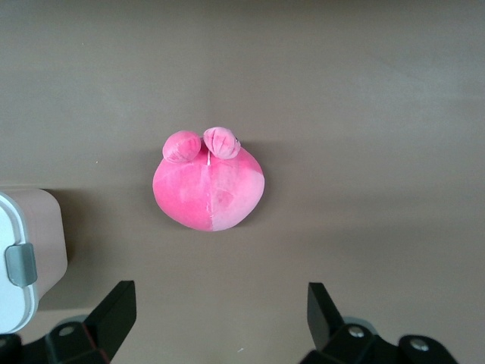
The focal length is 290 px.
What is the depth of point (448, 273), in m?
0.615
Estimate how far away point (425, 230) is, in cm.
60.1
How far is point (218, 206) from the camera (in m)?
0.458
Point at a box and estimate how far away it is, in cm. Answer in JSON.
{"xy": [26, 258], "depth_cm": 43.6}
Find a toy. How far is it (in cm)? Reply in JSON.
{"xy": [208, 183], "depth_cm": 44.3}
